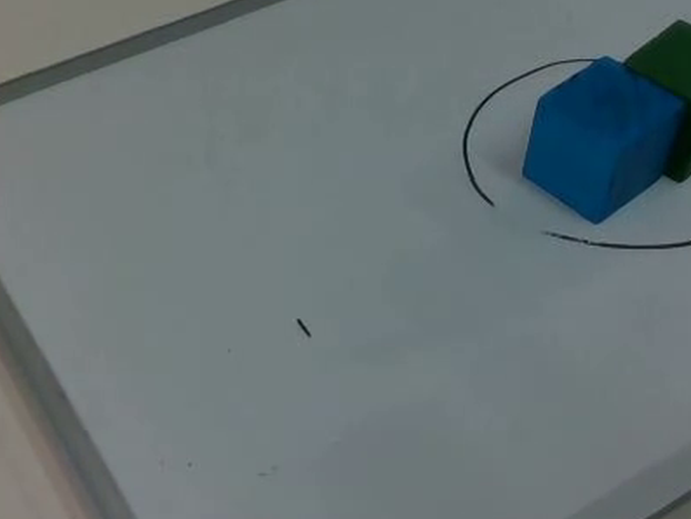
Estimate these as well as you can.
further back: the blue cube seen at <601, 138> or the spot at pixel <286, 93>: spot at pixel <286, 93>
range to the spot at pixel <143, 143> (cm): 56
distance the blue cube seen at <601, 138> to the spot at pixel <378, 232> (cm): 11
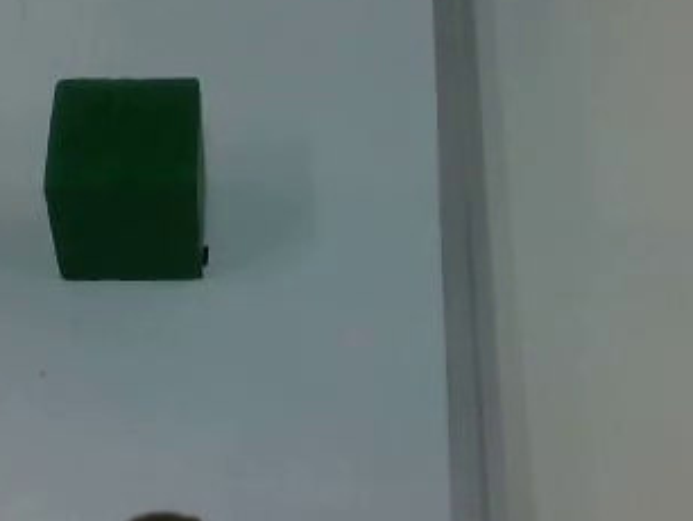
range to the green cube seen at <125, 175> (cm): 43
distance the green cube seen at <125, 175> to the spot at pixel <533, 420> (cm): 15
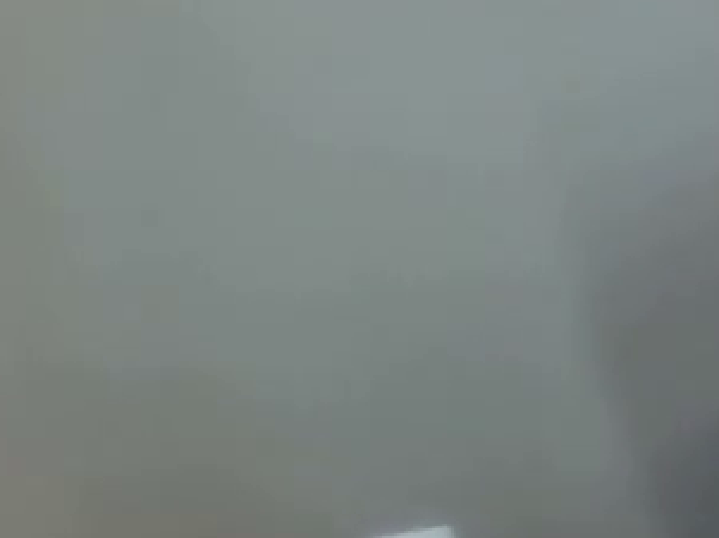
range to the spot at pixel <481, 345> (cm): 14
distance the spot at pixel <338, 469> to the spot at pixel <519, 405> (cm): 2
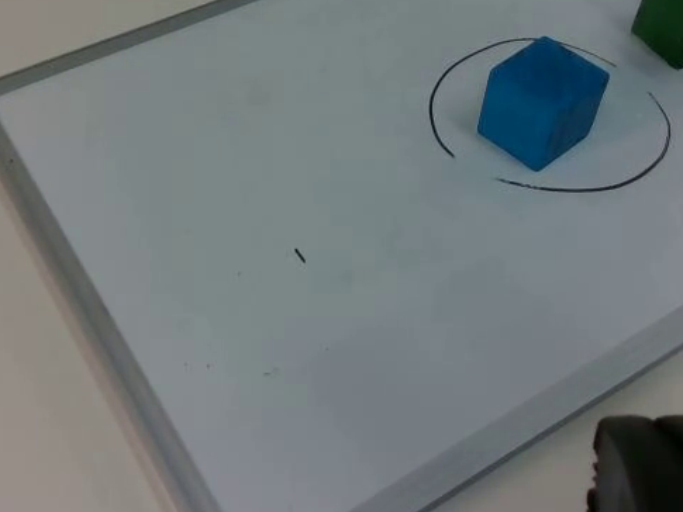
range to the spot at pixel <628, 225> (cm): 50
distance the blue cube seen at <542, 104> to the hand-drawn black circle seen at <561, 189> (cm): 6
